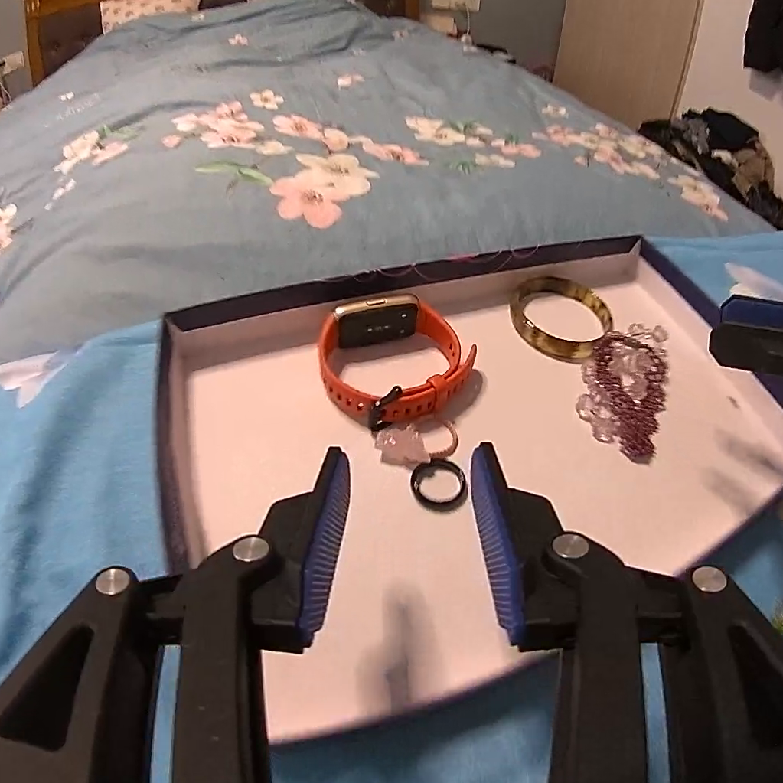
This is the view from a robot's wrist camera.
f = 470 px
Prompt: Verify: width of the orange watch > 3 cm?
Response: yes

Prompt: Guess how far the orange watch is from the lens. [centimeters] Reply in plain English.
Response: It's roughly 22.6 cm from the lens.

